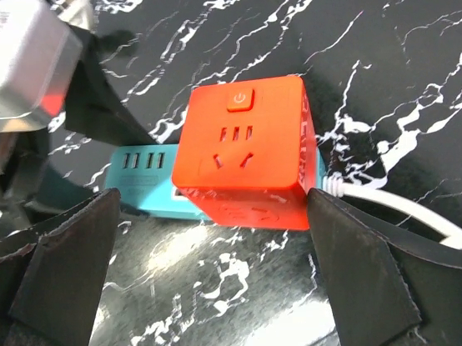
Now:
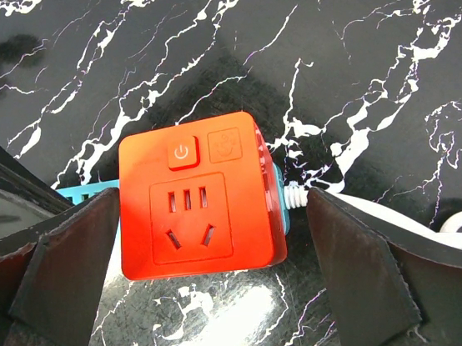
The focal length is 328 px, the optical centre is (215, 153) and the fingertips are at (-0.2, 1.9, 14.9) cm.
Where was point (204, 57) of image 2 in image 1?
[270, 54]
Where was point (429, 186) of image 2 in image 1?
out of view
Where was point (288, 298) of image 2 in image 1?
[318, 277]
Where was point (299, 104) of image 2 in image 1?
[352, 102]
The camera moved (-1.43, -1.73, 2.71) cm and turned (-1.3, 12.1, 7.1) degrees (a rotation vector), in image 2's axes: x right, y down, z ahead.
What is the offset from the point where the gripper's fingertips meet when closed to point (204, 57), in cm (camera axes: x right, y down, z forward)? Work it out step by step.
In image 1: (270, 54)
Lens distortion: small
Without the rotation = (270, 54) rotated by (1.3, -12.1, -7.1) degrees = (187, 45)
Parallax in x = 187 - 204 = -17 px
Pixels from centre = 187 - 215 = -28 px
Depth = (focal length * move right - pixels from centre * move ahead) / parallax = (328 * (-1.43) - (-28) * 2.71) / (-17) = (-469.04 - (-75.88)) / (-17) = -393.16 / (-17) = 23.1 cm
Right of the camera = (x - centre x) * depth / focal length = (204 - 215) * 23.1 / 328 = -0.8 cm
Down from the camera = (y - centre y) * depth / focal length = (57 - 153) * 23.1 / 328 = -6.8 cm
Offset = (right, down, depth) - fingertips = (-0.8, -6.8, 23.1) - (-0.2, 1.9, 14.9) = (-0.6, -8.7, 8.2) cm
Between the fingers? no
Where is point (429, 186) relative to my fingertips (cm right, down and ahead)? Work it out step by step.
In image 1: out of view, so can't triangulate
Estimated depth ≈ 18.6 cm
Right of the camera ≈ 12.3 cm
Down from the camera ≈ 1.9 cm
Offset = (right, down, depth) - fingertips = (12.3, 1.9, 18.6) - (-0.2, 1.9, 14.9) = (12.5, 0.0, 3.7) cm
Between the fingers? no
